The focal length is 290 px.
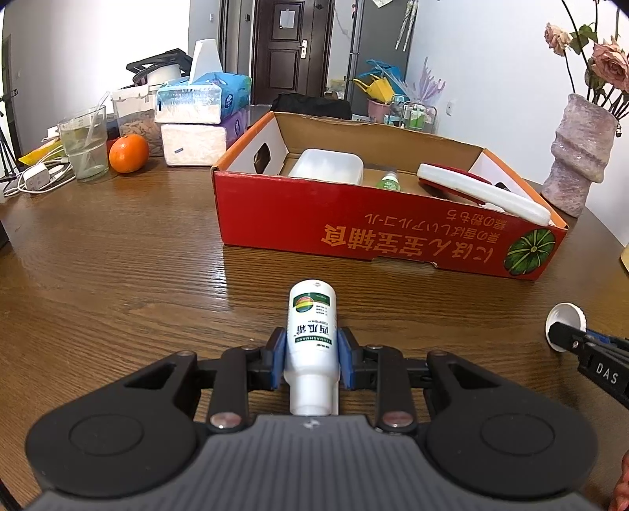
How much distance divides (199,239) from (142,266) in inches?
2.31

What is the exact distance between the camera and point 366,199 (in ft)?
0.680

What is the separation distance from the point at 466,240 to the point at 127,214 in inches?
13.55

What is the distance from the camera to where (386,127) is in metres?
0.377

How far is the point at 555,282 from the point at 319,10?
4.712 m

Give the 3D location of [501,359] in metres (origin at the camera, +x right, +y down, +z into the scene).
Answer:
(0.140, 0.072, 0.177)

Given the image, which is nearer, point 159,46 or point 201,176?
point 201,176

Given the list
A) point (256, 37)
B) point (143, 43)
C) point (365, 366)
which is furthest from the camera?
point (256, 37)

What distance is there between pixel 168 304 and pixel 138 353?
0.148ft

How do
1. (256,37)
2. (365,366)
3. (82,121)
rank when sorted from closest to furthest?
(365,366), (82,121), (256,37)

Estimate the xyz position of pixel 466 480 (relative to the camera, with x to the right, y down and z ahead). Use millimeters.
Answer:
(28, 40, 37)

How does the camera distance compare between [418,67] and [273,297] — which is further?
[418,67]

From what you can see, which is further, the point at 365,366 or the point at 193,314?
the point at 193,314

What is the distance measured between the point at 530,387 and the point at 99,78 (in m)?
3.454

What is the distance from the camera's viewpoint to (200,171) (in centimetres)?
37.0

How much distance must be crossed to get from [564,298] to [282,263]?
11.99 inches

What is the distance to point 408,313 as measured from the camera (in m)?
0.209

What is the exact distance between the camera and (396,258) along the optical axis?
245mm

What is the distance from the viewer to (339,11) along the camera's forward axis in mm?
3117

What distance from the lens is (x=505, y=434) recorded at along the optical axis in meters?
0.046

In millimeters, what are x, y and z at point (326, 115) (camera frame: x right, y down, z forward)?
(73, -817, 1498)

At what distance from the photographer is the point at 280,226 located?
0.231m

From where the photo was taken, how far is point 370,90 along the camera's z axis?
2.258m
